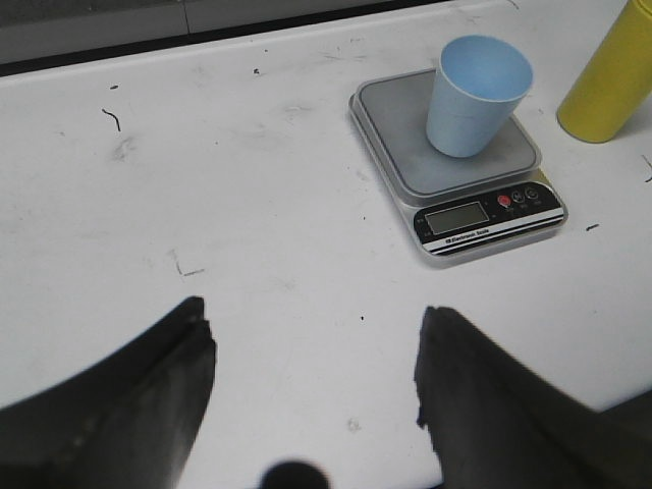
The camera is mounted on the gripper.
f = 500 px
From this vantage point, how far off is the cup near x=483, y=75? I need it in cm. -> Maybe 43.5 cm.
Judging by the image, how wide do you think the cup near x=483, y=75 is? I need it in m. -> Something like 0.070 m.
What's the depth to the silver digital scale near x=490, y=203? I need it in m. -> The camera is 0.447 m from the silver digital scale near x=490, y=203.
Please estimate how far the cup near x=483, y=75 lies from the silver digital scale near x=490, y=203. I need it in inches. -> It comes to 4.4 in.
